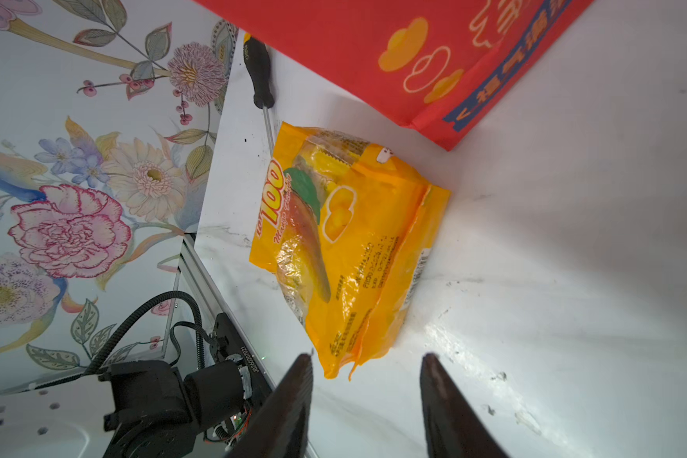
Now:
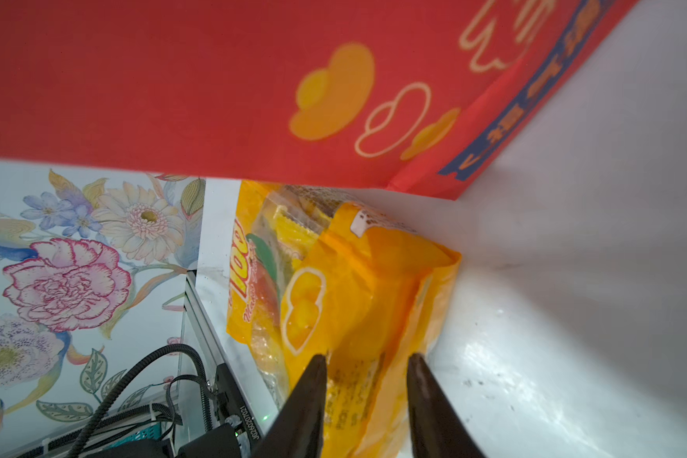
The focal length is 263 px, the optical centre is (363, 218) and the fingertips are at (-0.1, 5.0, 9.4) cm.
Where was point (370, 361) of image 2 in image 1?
[390, 237]
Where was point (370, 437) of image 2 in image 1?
[382, 305]
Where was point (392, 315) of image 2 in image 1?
[407, 208]
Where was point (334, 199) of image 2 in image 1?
[363, 140]
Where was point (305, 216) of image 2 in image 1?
[340, 151]
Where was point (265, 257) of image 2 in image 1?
[301, 185]
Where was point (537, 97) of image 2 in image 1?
[509, 74]
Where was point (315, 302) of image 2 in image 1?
[348, 208]
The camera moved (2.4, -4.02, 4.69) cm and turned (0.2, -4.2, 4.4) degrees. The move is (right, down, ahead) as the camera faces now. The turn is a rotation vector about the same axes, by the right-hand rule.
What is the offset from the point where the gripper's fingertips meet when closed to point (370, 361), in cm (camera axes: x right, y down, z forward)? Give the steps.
In image 1: (390, 237)
Lens distortion: small
Without the rotation = (390, 237) rotated by (-0.2, 4.2, -4.4) degrees = (411, 235)
Disparity in y = 235 - 361 = -126 px
Pixels from centre = 235 - 218 = 17 px
Depth = (focal length * move down - pixels from centre * move ahead) / disparity = (263 * (-4.02) - 17 * 4.69) / (-126) = (-1057.26 - 79.73) / (-126) = -1136.99 / (-126) = 9.0 cm
Right of the camera ≈ 0.2 cm
Down from the camera ≈ 4.6 cm
Offset = (right, down, depth) - fingertips = (0.2, 4.6, 9.0) - (-0.1, 5.0, 9.4) = (0.3, -0.4, -0.4) cm
Between the fingers? yes
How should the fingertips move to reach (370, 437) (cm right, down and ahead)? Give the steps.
In image 1: (382, 305)
Lens distortion: small
Without the rotation = (382, 305) rotated by (-0.2, 4.2, -4.4) degrees = (408, 304)
Disparity in y = 304 - 437 = -133 px
Pixels from centre = 304 - 218 = 86 px
Depth = (focal length * move down - pixels from centre * move ahead) / disparity = (263 * (-4.02) - 86 * 4.69) / (-133) = (-1057.26 - 403.34) / (-133) = -1460.6 / (-133) = 11.0 cm
Right of the camera ≈ 0.3 cm
Down from the camera ≈ 8.6 cm
Offset = (right, down, depth) - fingertips = (0.3, 8.6, 11.0) - (-0.1, 5.0, 9.4) = (0.4, 3.6, 1.6) cm
Between the fingers? no
